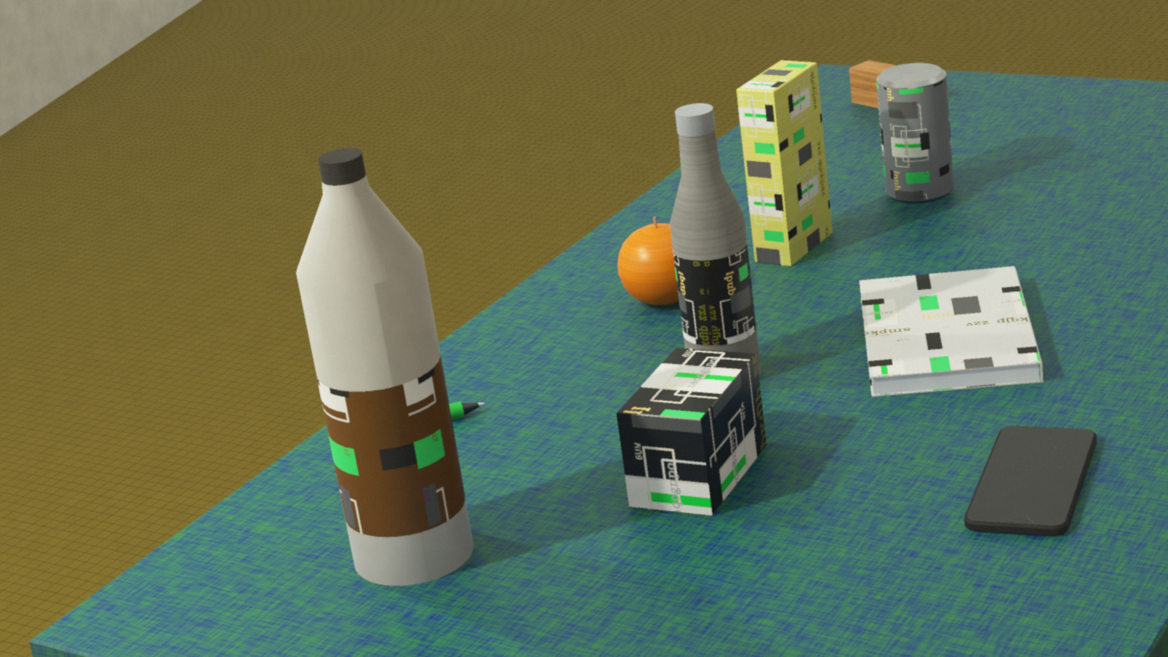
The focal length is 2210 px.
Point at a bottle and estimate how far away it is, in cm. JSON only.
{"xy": [710, 244], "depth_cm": 174.8}
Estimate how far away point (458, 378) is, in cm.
188.7
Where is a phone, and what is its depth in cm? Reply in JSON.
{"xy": [1031, 481], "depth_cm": 157.7}
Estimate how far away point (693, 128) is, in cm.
172.5
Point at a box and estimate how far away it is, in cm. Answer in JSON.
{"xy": [785, 162], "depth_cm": 198.3}
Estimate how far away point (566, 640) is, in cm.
147.9
